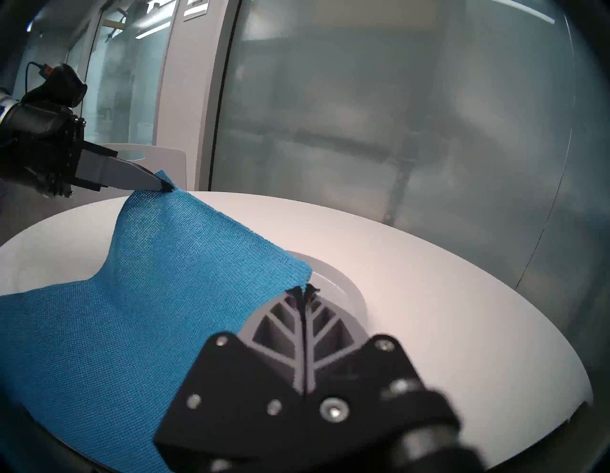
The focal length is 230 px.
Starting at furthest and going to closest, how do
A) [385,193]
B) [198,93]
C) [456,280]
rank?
[198,93] > [385,193] > [456,280]

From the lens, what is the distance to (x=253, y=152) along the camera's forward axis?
1.056m

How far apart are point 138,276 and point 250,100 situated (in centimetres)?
102.7

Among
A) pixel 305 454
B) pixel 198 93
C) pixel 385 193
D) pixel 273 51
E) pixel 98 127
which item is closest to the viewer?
pixel 305 454

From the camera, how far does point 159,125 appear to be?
1284 mm

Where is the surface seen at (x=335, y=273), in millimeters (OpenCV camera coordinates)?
(46, 58, 313)

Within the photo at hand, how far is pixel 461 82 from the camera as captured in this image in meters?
0.593

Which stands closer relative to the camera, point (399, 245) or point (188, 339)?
point (188, 339)

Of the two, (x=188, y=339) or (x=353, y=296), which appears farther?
(x=353, y=296)

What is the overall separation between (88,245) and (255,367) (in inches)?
13.35

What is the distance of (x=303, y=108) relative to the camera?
2.892ft

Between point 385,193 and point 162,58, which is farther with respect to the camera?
point 162,58

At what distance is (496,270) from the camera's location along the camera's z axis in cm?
63.5

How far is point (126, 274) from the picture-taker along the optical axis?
0.629 feet

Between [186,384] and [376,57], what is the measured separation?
0.943 metres

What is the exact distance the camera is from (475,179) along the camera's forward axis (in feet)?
2.067

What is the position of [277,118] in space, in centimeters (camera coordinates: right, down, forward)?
(-10.5, -47.2, 95.2)

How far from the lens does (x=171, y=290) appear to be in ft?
0.597

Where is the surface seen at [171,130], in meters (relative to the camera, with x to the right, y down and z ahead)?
(-0.735, -0.563, 1.224)

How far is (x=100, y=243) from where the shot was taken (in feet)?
0.922

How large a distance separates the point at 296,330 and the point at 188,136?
1319 millimetres

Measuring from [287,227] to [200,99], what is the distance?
37.58 inches

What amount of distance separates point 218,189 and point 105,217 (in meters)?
0.893
